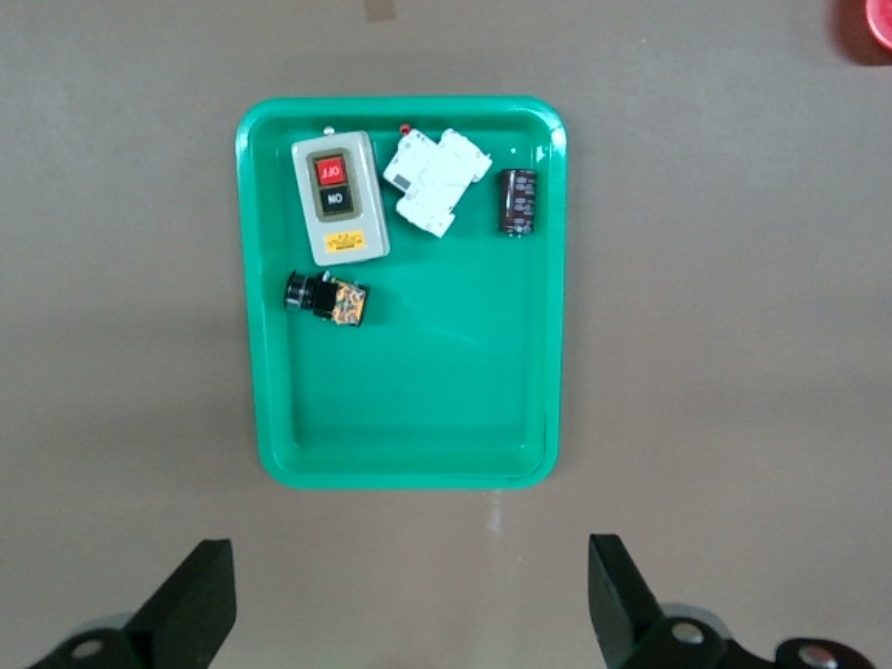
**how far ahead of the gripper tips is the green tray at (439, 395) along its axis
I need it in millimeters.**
380 millimeters more.

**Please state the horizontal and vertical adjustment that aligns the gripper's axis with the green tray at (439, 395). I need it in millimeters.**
Move 3 millimeters left and 39 millimeters down.

